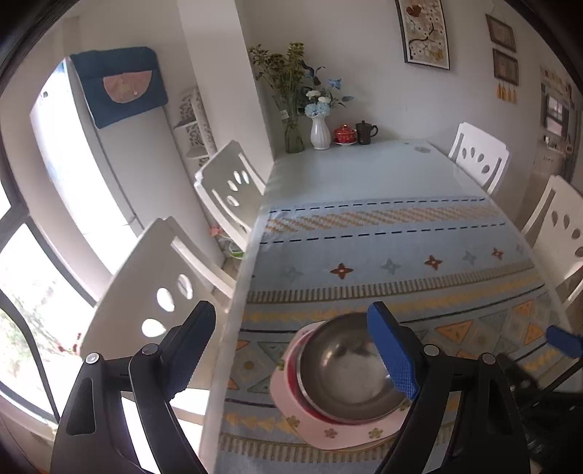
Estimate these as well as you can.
The depth of the spot at pixel <243, 53> is 61.6 centimeters.
The estimated depth of the spot at pixel <401, 186> from the camera is 62.0 centimeters.
Looking through the camera, the spot at pixel <414, 151> is about 82.8 centimeters away.
The camera is separated from the spot at pixel <382, 251> by 44.7 centimeters.
The distance from the camera to the spot at pixel <292, 229> is 55.5 centimeters.
Measured in 3D, the distance from the spot at pixel <292, 229> to the spot at pixel <382, 251> is 22.4 centimeters.
From the viewpoint of this photo, the spot at pixel <414, 114> is 85.6 centimeters away.
